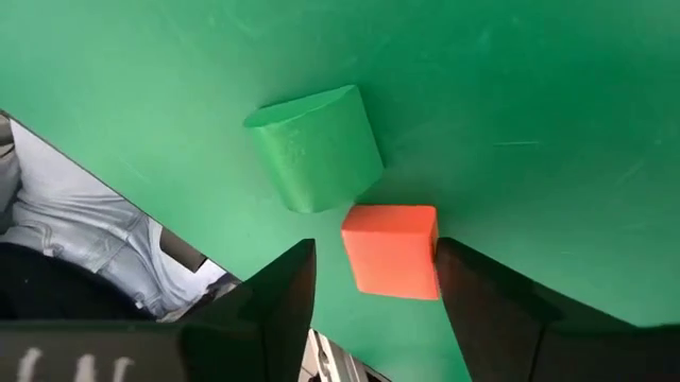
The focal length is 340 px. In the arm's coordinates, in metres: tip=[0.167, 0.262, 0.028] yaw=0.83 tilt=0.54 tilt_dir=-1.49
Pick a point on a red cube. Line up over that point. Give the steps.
Red cube: pixel (392, 252)
Where the gripper would land: (375, 249)
Gap right in the image ~ 0.006 m
Gap up in the image ~ 0.000 m
Image right, in the arm's axes = (cos(yaw), sin(yaw)) = (cos(0.83), sin(0.83)) = (0.675, 0.738)
Image up, in the arm's axes = (-sin(yaw), cos(yaw)) = (-0.738, 0.675)
Move = gap right * image right + gap up * image up = 0.006 * (0.675, 0.738) + 0.000 * (-0.738, 0.675) = (0.004, 0.004) m
Target = tip + move = (0.167, 0.262) + (0.004, 0.004) = (0.171, 0.266) m
Distance to move = sqrt(0.004**2 + 0.004**2) = 0.006 m
Lined up already (within 0.02 m)? 0.006 < 0.02, so yes
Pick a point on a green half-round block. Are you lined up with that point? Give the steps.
Green half-round block: pixel (317, 148)
Where the gripper would land: (375, 249)
Gap right in the image ~ -0.016 m
Gap up in the image ~ 0.038 m
Image right, in the arm's axes = (cos(yaw), sin(yaw)) = (cos(0.83), sin(0.83)) = (0.675, 0.738)
Image up, in the arm's axes = (-sin(yaw), cos(yaw)) = (-0.738, 0.675)
Move = gap right * image right + gap up * image up = -0.016 * (0.675, 0.738) + 0.038 * (-0.738, 0.675) = (-0.039, 0.014) m
Target = tip + move = (0.167, 0.262) + (-0.039, 0.014) = (0.128, 0.276) m
Distance to move = sqrt((-0.039)**2 + 0.014**2) = 0.041 m
Lined up (within 0.02 m)? 0.041 >= 0.02, so no
